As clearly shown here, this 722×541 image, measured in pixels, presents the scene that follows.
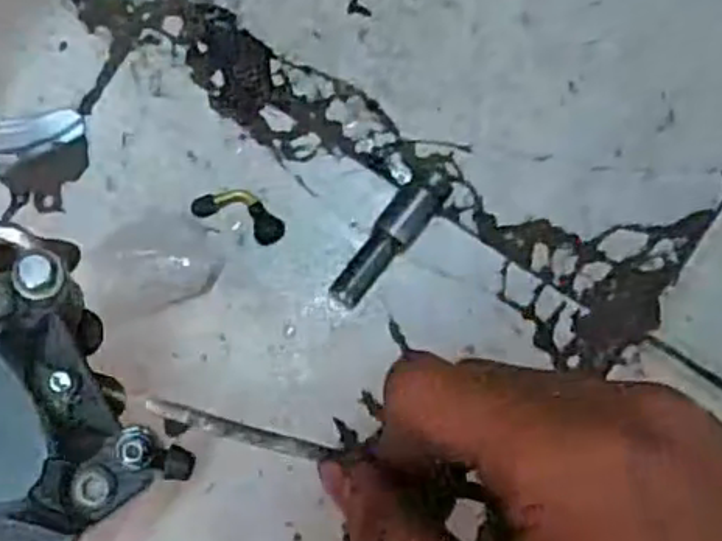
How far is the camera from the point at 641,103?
0.48 m

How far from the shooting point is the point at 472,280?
46.3cm

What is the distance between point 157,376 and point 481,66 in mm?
235

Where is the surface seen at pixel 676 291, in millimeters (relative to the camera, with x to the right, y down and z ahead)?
(154, 11, 468)

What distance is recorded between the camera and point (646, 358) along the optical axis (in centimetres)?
46.2

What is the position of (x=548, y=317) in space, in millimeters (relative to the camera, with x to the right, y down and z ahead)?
(92, 24, 463)

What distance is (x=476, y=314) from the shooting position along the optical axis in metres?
0.46

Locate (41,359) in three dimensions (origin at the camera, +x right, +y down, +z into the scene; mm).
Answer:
(-95, 27, 246)

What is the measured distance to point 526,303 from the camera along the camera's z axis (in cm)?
46.4

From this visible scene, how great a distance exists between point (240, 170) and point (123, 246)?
7.4cm

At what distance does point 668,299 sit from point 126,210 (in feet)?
0.92

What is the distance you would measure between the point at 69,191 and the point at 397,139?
7.04 inches

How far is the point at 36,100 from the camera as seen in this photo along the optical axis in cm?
46.0

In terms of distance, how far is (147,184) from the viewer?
1.503 ft

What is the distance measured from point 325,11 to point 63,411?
29.8 cm

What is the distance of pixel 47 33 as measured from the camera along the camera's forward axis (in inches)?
18.32

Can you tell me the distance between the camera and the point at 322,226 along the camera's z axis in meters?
0.46

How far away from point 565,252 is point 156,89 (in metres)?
0.23
